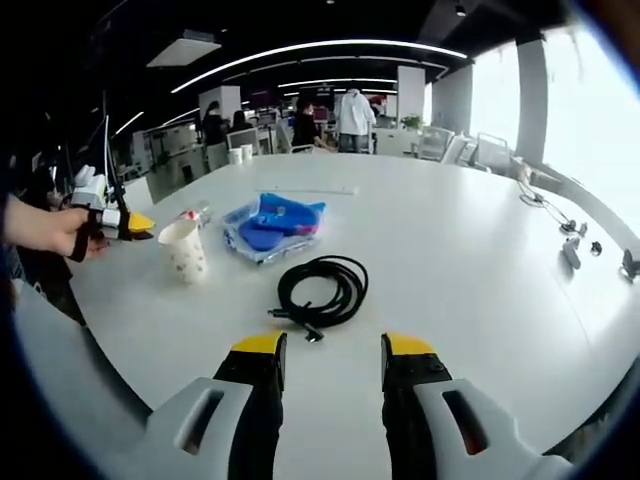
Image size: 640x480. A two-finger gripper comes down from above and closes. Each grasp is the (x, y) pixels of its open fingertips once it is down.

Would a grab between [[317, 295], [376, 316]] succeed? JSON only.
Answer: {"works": true}

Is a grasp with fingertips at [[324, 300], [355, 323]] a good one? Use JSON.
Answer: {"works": true}

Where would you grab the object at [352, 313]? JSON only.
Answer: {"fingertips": [[325, 292], [374, 286]]}

